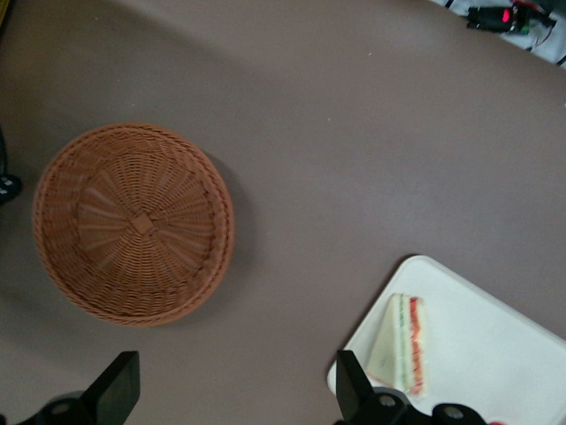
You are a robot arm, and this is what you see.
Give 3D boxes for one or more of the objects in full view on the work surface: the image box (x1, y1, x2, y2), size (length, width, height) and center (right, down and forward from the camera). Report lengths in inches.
- brown wicker basket: [34, 123, 234, 326]; [11.0, 10.9, 2.2]; [-8.3, 0.7, 20.1] in

